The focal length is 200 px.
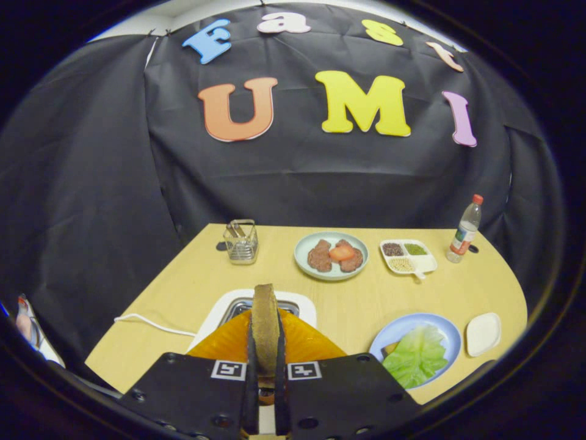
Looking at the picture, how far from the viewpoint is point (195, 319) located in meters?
0.319

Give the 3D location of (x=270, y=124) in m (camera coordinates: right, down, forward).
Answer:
(-0.073, -0.402, 0.642)

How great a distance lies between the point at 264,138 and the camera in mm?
665

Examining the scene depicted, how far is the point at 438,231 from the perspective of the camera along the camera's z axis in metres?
0.625

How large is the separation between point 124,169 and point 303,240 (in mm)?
751

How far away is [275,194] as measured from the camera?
75.7cm

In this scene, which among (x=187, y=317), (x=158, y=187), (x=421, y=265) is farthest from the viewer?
(x=158, y=187)

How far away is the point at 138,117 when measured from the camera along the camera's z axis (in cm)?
51.2

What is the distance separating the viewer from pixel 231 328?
10.0 cm

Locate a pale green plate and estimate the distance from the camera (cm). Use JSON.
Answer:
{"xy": [305, 244], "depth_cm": 57.0}

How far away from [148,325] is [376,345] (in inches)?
17.89

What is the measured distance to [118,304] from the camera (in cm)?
50.5

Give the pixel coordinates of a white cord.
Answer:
(152,323)

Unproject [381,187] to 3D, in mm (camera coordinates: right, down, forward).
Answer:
(353, -148, 712)

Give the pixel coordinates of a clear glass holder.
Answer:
(242, 241)

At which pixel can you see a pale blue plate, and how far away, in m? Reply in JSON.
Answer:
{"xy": [403, 326], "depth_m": 0.275}

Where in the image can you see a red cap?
(478, 199)

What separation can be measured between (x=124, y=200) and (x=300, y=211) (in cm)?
72.5

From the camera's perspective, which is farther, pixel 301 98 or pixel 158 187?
pixel 158 187

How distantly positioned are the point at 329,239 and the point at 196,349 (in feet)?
1.796

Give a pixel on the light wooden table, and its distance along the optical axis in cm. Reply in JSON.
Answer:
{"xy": [183, 287], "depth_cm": 40.9}

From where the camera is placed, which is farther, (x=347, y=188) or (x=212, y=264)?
(x=347, y=188)

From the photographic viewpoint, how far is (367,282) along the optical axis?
0.431 metres
